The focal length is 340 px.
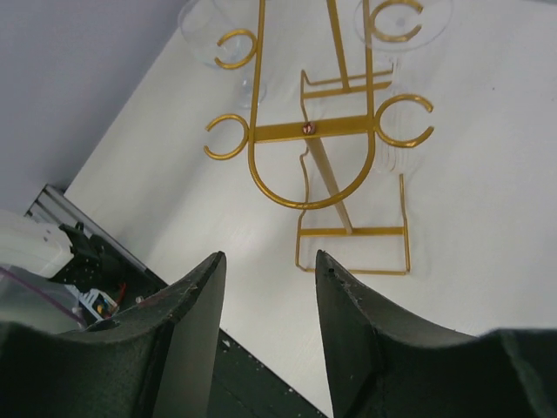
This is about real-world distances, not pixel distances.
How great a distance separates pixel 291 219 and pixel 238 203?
0.343 ft

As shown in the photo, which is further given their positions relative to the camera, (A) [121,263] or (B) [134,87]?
(B) [134,87]

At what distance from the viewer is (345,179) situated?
0.548m

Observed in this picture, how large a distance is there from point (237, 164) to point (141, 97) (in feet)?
1.034

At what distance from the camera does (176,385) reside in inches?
2.91

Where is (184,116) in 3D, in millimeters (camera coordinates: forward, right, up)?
(698, -194, 196)

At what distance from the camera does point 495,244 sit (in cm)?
45.6

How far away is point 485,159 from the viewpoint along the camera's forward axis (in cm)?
49.0

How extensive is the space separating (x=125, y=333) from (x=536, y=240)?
20.80 inches

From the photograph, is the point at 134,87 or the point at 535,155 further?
the point at 134,87

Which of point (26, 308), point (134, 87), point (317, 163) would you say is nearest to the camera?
point (317, 163)

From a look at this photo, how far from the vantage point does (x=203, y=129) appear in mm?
671

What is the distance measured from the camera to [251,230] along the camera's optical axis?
22.70 inches

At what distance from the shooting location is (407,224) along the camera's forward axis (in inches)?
19.68

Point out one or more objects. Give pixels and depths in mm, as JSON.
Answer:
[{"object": "rack", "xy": [325, 131], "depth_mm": 213}]

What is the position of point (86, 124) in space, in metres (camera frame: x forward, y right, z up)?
(0.775, -0.440, 0.199)

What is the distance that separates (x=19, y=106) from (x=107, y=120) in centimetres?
18.1

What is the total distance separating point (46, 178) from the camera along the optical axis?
759 mm
